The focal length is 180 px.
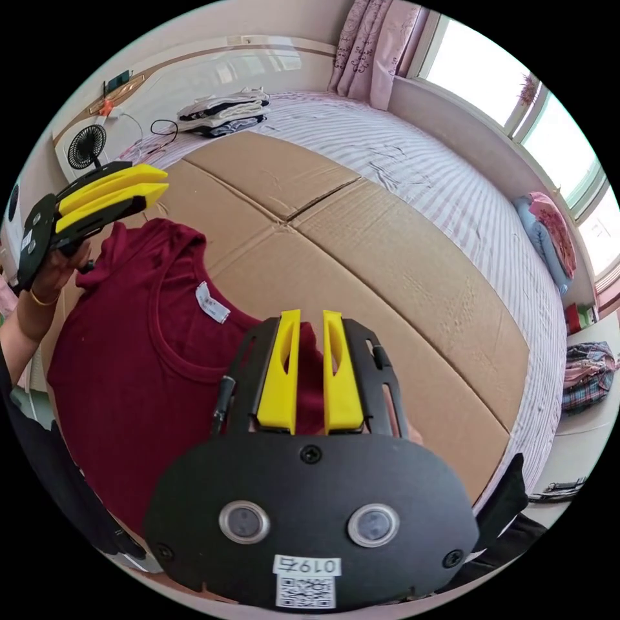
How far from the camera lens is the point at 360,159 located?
451 millimetres

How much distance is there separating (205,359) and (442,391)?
1.141 feet

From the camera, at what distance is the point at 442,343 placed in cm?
25.2

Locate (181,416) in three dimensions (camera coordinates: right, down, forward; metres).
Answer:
(-0.164, 0.131, 0.170)

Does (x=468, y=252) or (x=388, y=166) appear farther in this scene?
(x=388, y=166)

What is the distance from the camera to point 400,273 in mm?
284

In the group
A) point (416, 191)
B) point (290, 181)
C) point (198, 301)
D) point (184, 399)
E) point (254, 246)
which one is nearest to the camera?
point (184, 399)

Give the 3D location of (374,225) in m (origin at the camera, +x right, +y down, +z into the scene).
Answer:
(0.123, -0.167, 0.313)

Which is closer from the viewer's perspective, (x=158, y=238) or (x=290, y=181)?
(x=158, y=238)

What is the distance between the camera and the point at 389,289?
0.27 m

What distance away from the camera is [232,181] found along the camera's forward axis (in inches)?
12.69

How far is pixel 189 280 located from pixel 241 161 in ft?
1.22

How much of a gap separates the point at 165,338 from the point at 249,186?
0.34 m

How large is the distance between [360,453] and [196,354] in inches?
8.82

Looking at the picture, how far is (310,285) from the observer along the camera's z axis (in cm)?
25.8

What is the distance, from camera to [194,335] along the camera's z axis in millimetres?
206

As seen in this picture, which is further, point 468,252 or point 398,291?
point 468,252

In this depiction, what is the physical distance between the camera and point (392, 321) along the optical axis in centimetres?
25.4

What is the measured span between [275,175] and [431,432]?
0.57 meters

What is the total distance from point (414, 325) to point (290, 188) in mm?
350

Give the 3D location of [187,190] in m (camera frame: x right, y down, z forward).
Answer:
(-0.291, -0.286, 0.307)

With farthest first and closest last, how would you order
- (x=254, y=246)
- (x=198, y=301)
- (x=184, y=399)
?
(x=254, y=246)
(x=198, y=301)
(x=184, y=399)

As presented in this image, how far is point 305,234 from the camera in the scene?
28.8 centimetres
